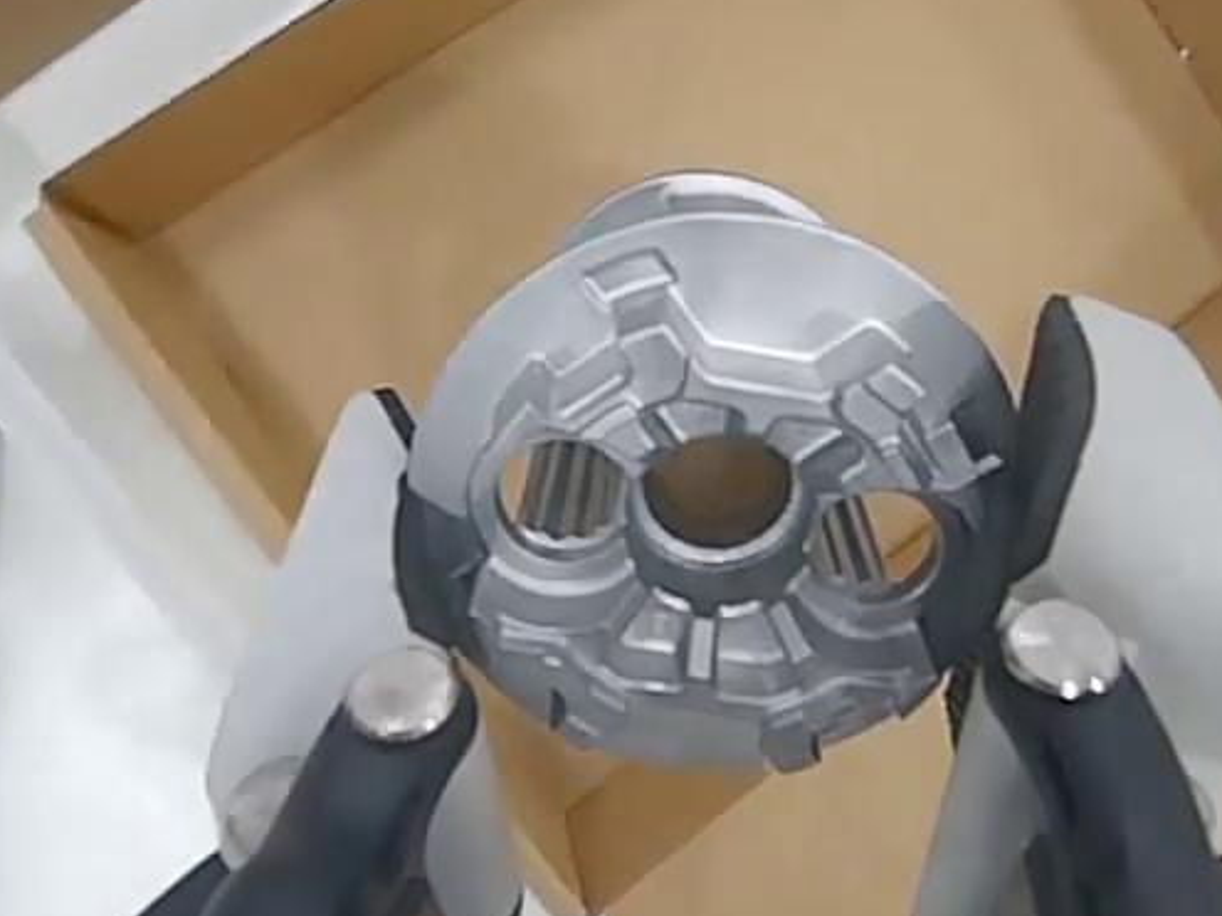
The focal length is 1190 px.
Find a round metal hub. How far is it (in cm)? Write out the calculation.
Position in the image: (702, 423)
Opposite edges: (568, 741), (866, 243)
Size in the image = sqrt((866 - 568)**2 + (741 - 243)**2) = 580 px
True size ~ 5.5 cm
Distance from the camera = focal length * true size / size in the image = 1190 * 5.5 / 580 = 11.3 cm
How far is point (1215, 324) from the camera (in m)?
0.372
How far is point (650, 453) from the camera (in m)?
0.107
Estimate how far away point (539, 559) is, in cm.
11.0
